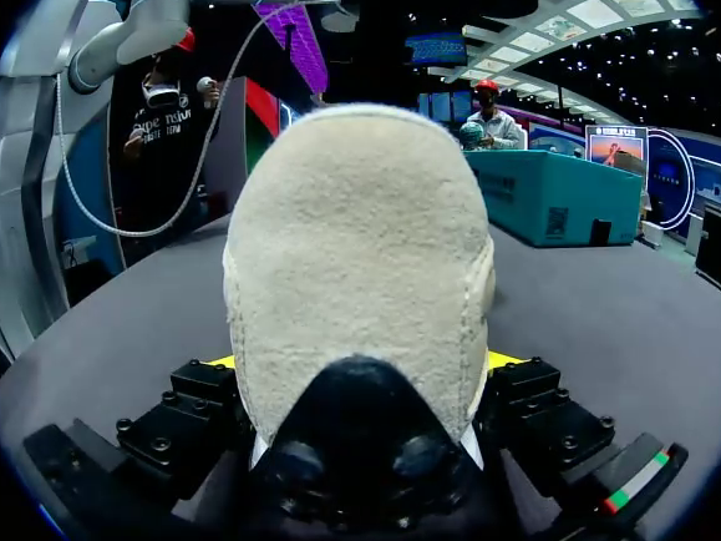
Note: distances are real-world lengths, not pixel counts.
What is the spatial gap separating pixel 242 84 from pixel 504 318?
214.28 inches

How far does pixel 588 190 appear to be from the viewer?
0.277 meters

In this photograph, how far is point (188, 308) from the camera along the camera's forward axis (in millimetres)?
200

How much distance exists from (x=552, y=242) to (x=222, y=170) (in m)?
5.061

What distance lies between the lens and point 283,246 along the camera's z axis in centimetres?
5.4

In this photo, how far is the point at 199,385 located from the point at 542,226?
402 mm

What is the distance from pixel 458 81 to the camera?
16.290 feet

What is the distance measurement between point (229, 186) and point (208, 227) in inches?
178.47

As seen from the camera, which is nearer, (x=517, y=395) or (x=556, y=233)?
(x=517, y=395)

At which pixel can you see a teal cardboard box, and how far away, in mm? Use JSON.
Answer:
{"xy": [543, 200], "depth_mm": 293}

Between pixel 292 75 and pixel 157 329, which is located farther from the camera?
pixel 292 75

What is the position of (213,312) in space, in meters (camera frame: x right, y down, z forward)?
(-0.124, 0.037, 0.197)

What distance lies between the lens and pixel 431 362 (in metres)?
0.052

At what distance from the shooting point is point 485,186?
47.8 centimetres

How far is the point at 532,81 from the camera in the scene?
4.277m

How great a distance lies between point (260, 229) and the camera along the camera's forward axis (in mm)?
56

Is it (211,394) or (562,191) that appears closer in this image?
(211,394)

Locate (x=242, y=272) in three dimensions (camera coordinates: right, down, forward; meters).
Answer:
(-0.028, 0.001, 0.057)
